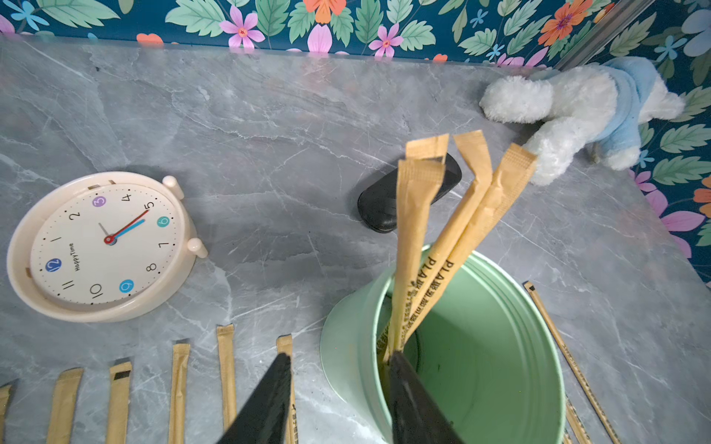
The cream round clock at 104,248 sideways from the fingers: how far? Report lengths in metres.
Estimate: 0.206 metres to the left.
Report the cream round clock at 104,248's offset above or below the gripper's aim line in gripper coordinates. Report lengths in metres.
Move the gripper 0.028 metres down.
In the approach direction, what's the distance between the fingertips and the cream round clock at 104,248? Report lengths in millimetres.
Roughly 120 millimetres.
